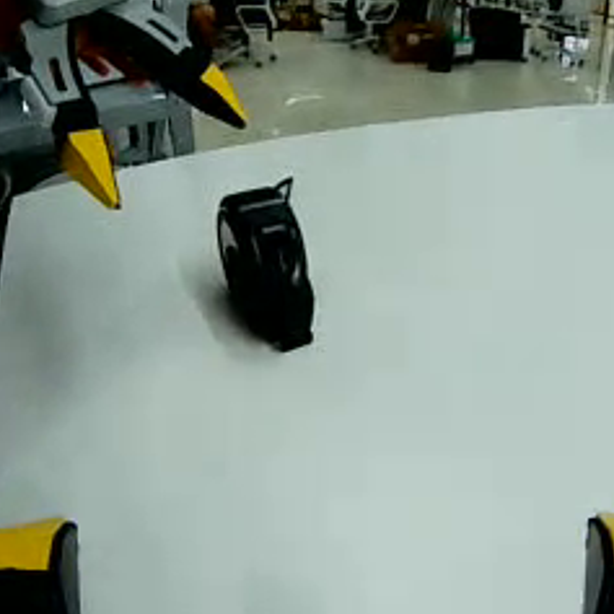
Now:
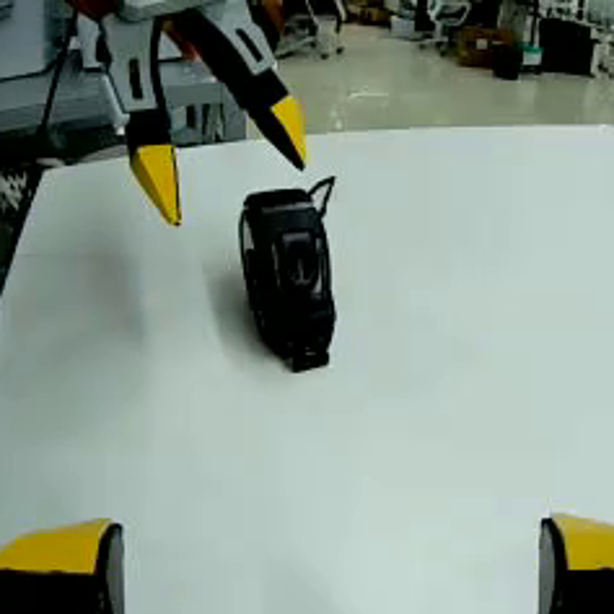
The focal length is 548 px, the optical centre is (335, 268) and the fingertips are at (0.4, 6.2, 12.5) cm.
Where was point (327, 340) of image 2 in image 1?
[309, 321]
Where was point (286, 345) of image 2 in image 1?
[271, 329]
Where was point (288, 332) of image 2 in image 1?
[273, 317]
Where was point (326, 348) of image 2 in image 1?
[309, 327]
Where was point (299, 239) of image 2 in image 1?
[276, 231]
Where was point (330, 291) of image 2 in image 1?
[306, 276]
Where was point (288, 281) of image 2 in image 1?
[270, 270]
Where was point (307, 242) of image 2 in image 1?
[283, 232]
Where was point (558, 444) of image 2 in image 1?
[531, 405]
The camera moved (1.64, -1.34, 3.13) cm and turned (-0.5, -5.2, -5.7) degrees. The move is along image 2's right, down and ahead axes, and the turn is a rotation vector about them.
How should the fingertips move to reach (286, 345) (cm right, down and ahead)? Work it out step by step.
Match in image 1: (271, 329)
Lens distortion: small
With the camera's turn undone = (271, 329) rotated by (0.5, 5.2, 5.7) degrees = (316, 320)
Disparity in x = 316 - 286 = 30 px
Pixels from centre = 316 - 335 = -19 px
Depth = (focal length * move right - pixels from centre * move ahead) / disparity = (548 * 1.64 - (-19) * 3.13) / 30 = (898.72 - (-59.47)) / 30 = 958.19 / 30 = 31.9 cm
Right of the camera = (x - centre x) * depth / focal length = (286 - 335) * 31.9 / 548 = -2.9 cm
Down from the camera = (y - centre y) * depth / focal length = (345 - 268) * 31.9 / 548 = 4.5 cm
From the fingertips = (right, down, depth) - fingertips = (-2.9, 4.5, 31.9) - (0.4, 6.2, 12.5) = (-3.3, -1.7, 19.4) cm
Would closing now pinch that exact spot? no
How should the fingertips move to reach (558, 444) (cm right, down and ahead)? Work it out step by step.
Match in image 1: (531, 405)
Lens distortion: too large to triangulate
Depth by eye ≈ 27.9 cm
Right of the camera ≈ 12.5 cm
Down from the camera ≈ 9.9 cm
From the fingertips = (right, down, depth) - fingertips = (12.5, 9.9, 27.9) - (0.4, 6.2, 12.5) = (12.1, 3.7, 15.4) cm
Would closing now pinch that exact spot? no
